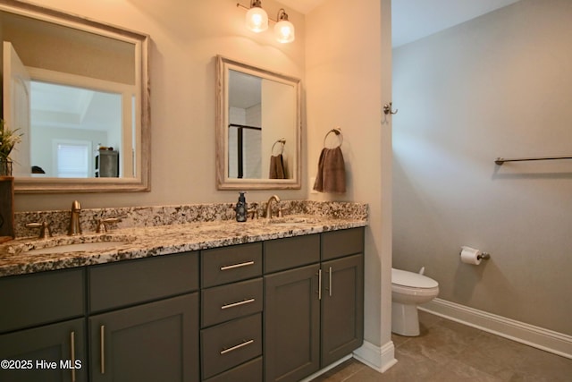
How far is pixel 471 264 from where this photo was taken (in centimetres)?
236

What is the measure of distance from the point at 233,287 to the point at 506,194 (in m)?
2.15

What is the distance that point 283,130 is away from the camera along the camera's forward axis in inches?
85.7

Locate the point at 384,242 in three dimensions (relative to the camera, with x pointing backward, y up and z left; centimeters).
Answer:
(-183, -33, -63)

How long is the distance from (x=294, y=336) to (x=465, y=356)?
1.24 m

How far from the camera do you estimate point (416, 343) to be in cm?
206

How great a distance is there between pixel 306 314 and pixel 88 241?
1121 millimetres

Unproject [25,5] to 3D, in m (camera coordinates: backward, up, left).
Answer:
(-1.31, 0.84, 1.18)

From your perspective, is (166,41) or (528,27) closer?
(166,41)

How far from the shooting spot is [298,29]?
2266 millimetres

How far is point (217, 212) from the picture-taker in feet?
5.93

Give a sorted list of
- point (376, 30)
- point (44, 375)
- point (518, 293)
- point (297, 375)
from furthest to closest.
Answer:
point (518, 293), point (376, 30), point (297, 375), point (44, 375)

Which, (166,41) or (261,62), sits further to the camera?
(261,62)

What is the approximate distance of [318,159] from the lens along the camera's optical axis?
218 centimetres

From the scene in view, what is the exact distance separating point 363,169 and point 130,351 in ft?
5.08

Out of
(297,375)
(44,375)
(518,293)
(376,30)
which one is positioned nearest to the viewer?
(44,375)

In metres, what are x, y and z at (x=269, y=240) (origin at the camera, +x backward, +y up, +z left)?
(-1.40, -0.24, 0.08)

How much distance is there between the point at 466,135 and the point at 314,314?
195 cm

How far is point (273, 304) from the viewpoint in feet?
4.65

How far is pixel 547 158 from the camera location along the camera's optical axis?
6.50 feet

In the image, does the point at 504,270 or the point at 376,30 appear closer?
the point at 376,30

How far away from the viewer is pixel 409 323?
2.17 m

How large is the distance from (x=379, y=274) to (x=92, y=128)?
181 centimetres
